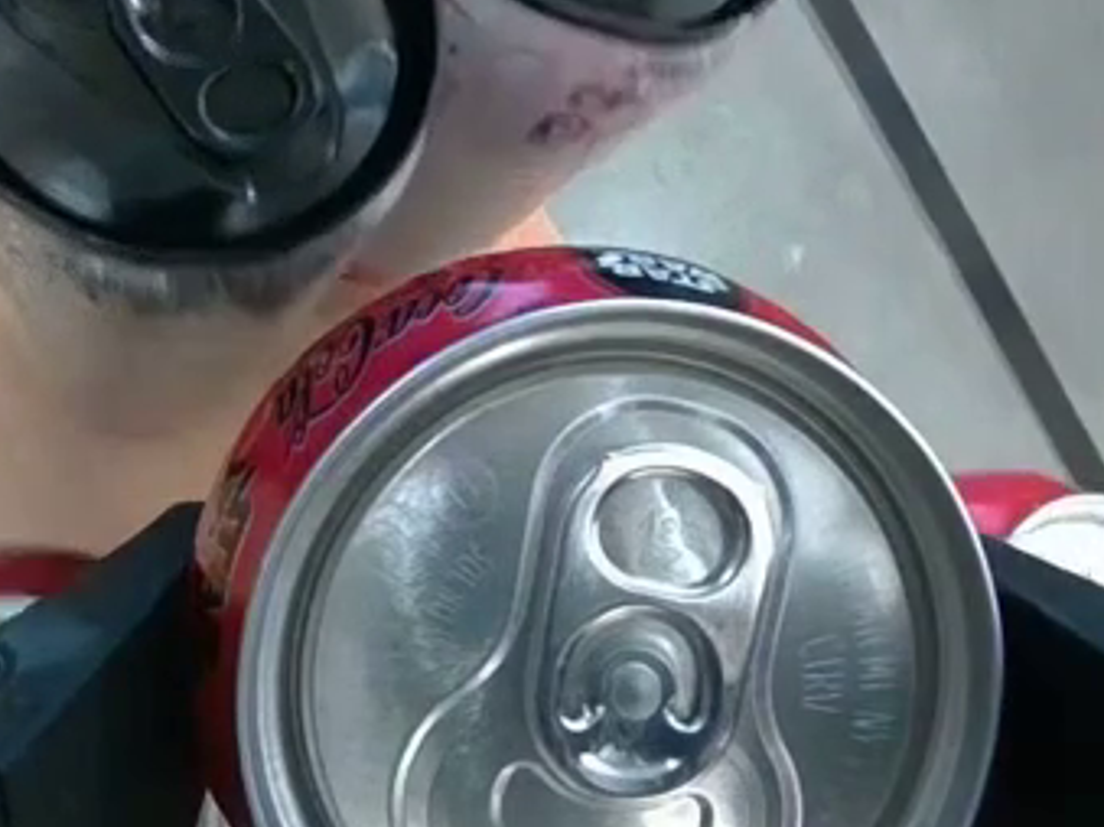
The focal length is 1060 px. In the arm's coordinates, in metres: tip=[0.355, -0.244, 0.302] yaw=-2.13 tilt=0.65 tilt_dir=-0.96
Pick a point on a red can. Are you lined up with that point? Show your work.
Red can: at (613, 616)
Spot straight below the gripper: (586, 562)
Error right in the picture: about -0.012 m (measured in the arm's xy plane; from this camera angle, the point appears right of the landing spot)
Error up in the picture: about -0.006 m
Picture right, in the arm's axes = (cos(yaw), sin(yaw)) = (cos(-2.13), sin(-2.13)) = (-0.531, -0.848)
Picture up, in the arm's axes = (-sin(yaw), cos(yaw)) = (0.848, -0.531)
Move = error right * picture right + error up * picture up = -0.012 * (-0.531, -0.848) + (-0.006) * (0.848, -0.531) = (0.001, 0.013) m
Target = tip + move = (0.355, -0.244) + (0.001, 0.013) = (0.356, -0.231) m
Length of the move = sqrt(0.001^2 + 0.013^2) = 0.013 m
Lined up (within 0.02 m)? 0.013 < 0.02, so yes
